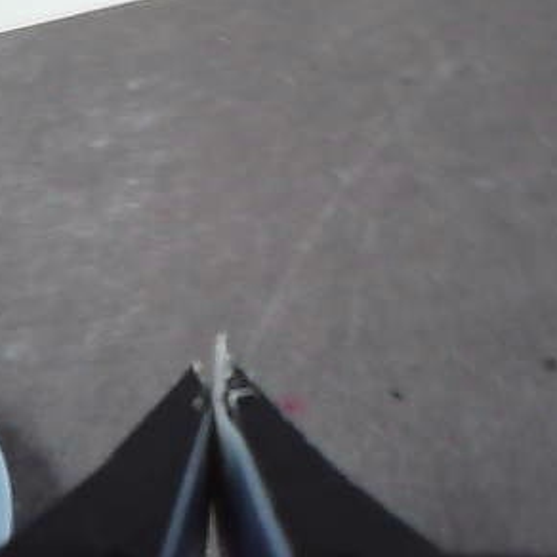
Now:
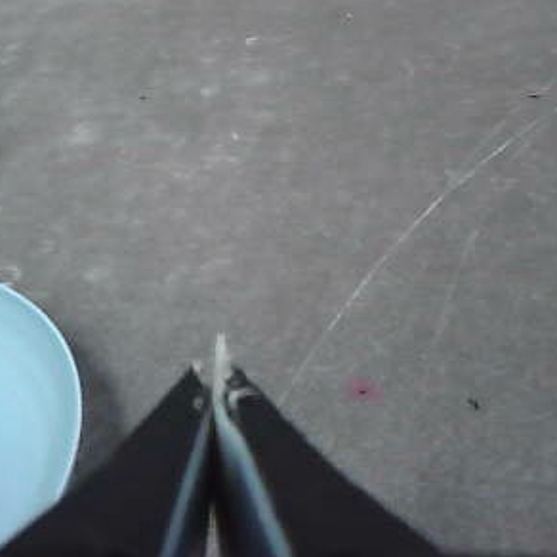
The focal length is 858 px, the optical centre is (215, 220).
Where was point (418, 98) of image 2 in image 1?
[301, 106]
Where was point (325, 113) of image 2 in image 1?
[215, 140]
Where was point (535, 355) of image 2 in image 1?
[445, 332]
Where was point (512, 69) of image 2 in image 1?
[383, 60]
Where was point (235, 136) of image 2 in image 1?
[132, 182]
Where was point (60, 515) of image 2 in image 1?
on the gripper
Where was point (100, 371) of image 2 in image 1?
[32, 446]
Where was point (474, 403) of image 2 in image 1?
[395, 394]
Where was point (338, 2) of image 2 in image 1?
[212, 29]
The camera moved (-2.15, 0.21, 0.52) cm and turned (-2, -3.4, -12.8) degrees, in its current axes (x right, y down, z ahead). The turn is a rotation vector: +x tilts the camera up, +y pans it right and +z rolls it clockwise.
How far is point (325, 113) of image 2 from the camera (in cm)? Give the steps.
Same point in image 1: (215, 140)
Lens distortion: small
Corrected for the turn = (215, 140) rotated by (2, 3.4, 12.8) degrees = (287, 117)
Disparity in x = 287 − 325 = -38 px
Pixels from centre = 287 − 215 = 72 px
Depth = (focal length × move right − pixels from centre × move ahead) ÷ disparity = (858 × (-2.15) − 72 × 0.52) ÷ (-38) = (-1844.7 − 37.44) ÷ (-38) = -1882.14 ÷ (-38) = 49.5 cm
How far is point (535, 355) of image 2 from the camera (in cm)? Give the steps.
Same point in image 1: (445, 332)
Lens distortion: small
Corrected for the turn = (445, 332) rotated by (2, 3.4, 12.8) degrees = (471, 358)
Disparity in x = 471 − 535 = -64 px
Pixels from centre = 471 − 215 = 256 px
Depth = (focal length × move right − pixels from centre × move ahead) ÷ disparity = (858 × (-2.15) − 256 × 0.52) ÷ (-64) = (-1844.7 − 133.12) ÷ (-64) = -1977.82 ÷ (-64) = 30.9 cm
